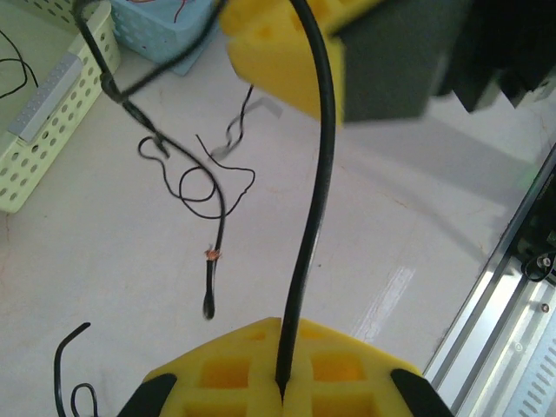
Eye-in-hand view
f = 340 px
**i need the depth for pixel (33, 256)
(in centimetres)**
Relative to the camera, pixel (33, 256) sits at a depth of 30.8 cm.

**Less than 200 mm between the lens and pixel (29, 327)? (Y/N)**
N

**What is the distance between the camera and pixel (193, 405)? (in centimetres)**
Seen from the camera, pixel (193, 405) lies at a depth of 5.8 cm.

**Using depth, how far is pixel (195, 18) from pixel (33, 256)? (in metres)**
As the crow flies, pixel (195, 18) to pixel (33, 256) is 0.259 m.

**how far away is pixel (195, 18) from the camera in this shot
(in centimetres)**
Relative to the camera, pixel (195, 18) sits at a depth of 29.7 cm.

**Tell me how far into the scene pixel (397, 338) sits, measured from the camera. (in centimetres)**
The camera is separated from pixel (397, 338) by 34.6 cm.

